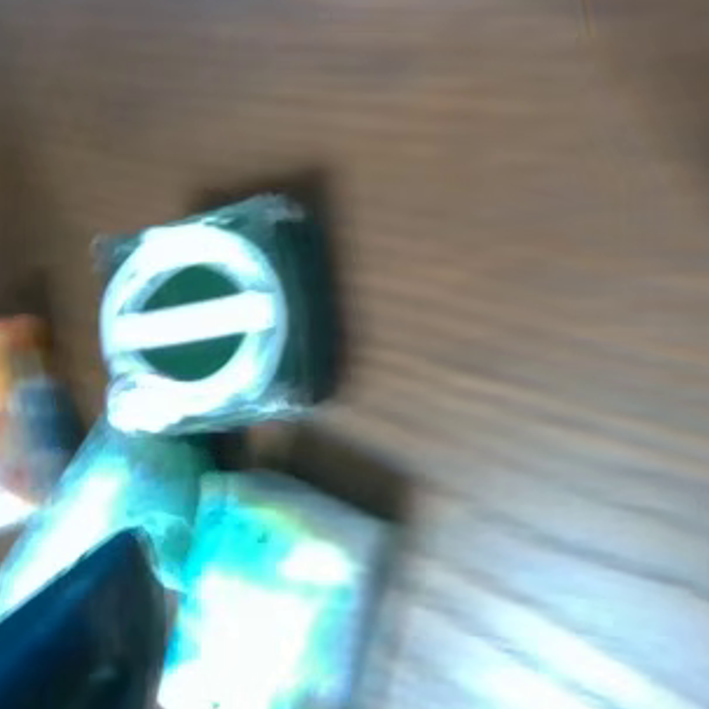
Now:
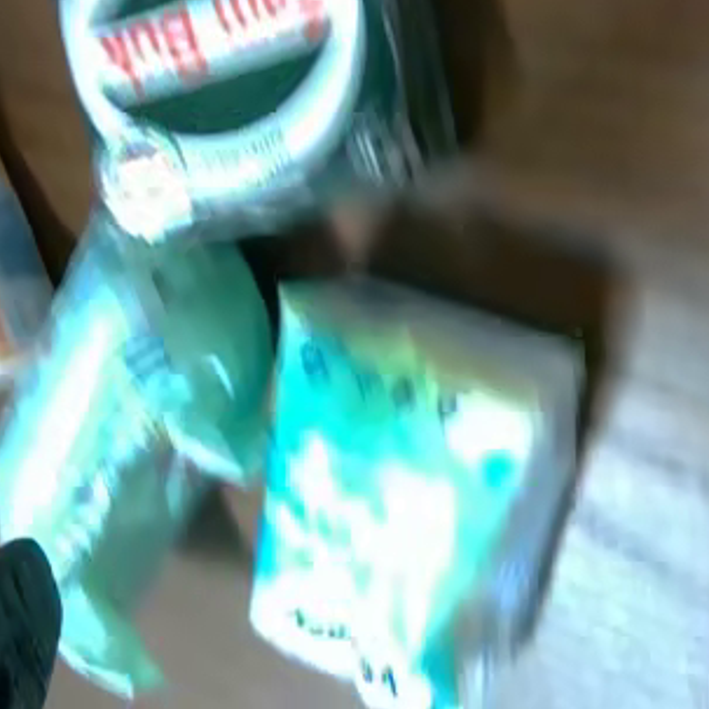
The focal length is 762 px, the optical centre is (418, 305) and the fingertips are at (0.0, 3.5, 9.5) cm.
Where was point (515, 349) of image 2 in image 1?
[354, 520]
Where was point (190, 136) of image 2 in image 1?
[170, 379]
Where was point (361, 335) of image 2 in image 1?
[262, 504]
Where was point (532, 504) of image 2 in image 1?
[353, 626]
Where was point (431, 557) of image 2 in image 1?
[289, 652]
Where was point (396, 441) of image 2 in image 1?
[277, 574]
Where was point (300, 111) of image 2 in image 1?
[240, 369]
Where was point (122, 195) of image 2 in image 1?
[119, 409]
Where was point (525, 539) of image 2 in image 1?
[347, 650]
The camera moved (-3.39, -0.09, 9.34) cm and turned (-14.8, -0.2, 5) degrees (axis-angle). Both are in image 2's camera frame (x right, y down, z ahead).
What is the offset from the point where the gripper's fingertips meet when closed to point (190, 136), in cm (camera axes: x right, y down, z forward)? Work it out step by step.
Same point in image 1: (170, 379)
Lens distortion: small
Without the rotation = (170, 379) rotated by (14.8, 0.2, -5) degrees = (171, 203)
Parallax in y = 203 - 136 = 67 px
Pixels from centre = 203 - 305 = -102 px
Depth = (focal length × move down - pixels from centre × move ahead) / parallax = (762 × (-0.09) - (-102) × 9.34) / 67 = (-68.58 - (-952.68)) / 67 = 884.1 / 67 = 13.2 cm
Right of the camera = (x - centre x) × depth / focal length = (190 - 418) × 13.2 / 762 = -3.9 cm
Down from the camera = (y - centre y) × depth / focal length = (136 - 305) × 13.2 / 762 = -2.9 cm
From the fingertips = (right, down, depth) - fingertips = (-3.9, -2.9, 13.2) - (0.0, 3.5, 9.5) = (-3.9, -6.4, 3.7) cm
Between the fingers? no
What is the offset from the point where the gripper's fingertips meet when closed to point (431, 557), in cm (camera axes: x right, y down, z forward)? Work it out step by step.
Same point in image 1: (289, 652)
Lens distortion: small
Without the rotation = (289, 652) rotated by (14.8, 0.2, -5) degrees = (322, 444)
Parallax in y = 444 - 557 = -113 px
Pixels from centre = 444 - 305 = 139 px
Depth = (focal length × move down - pixels from centre × move ahead) / parallax = (762 × (-0.09) - 139 × 9.34) / (-113) = (-68.58 - 1298.26) / (-113) = -1366.84 / (-113) = 12.1 cm
Right of the camera = (x - centre x) × depth / focal length = (431 - 418) × 12.1 / 762 = 0.2 cm
Down from the camera = (y - centre y) × depth / focal length = (557 - 305) × 12.1 / 762 = 4.0 cm
From the fingertips = (right, down, depth) - fingertips = (0.2, 4.0, 12.1) - (0.0, 3.5, 9.5) = (0.2, 0.5, 2.6) cm
Between the fingers? no
